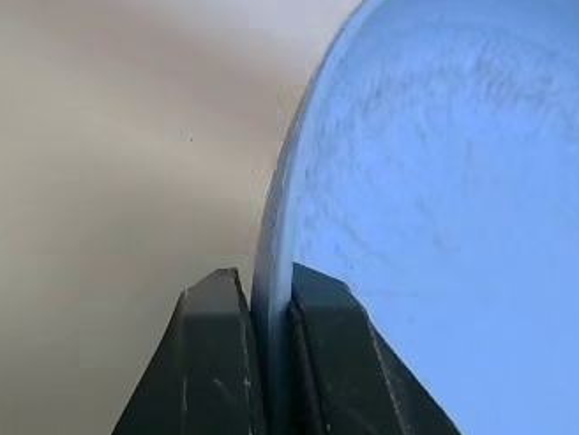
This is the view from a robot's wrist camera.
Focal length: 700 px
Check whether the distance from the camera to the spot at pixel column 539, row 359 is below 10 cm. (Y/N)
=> N
